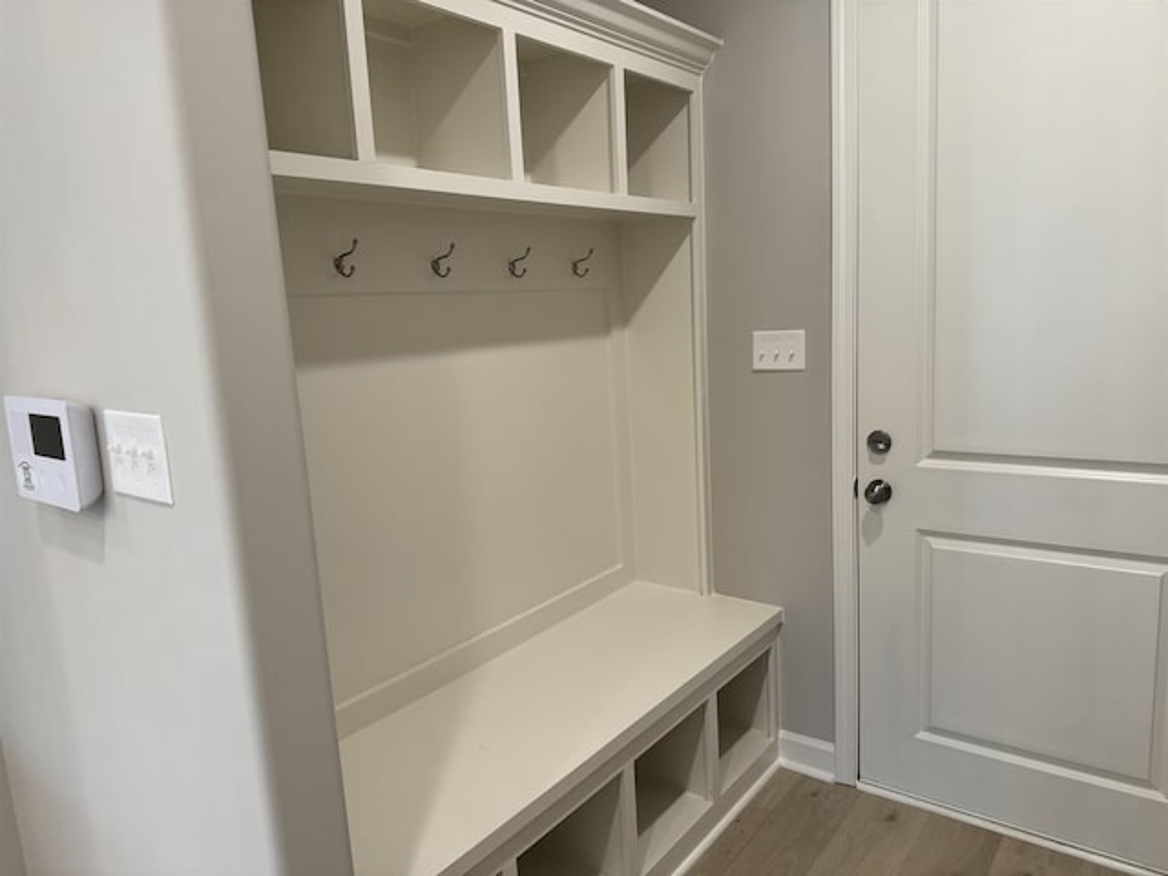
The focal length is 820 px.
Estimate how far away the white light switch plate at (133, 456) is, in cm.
109.3
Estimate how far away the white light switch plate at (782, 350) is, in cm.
227.0
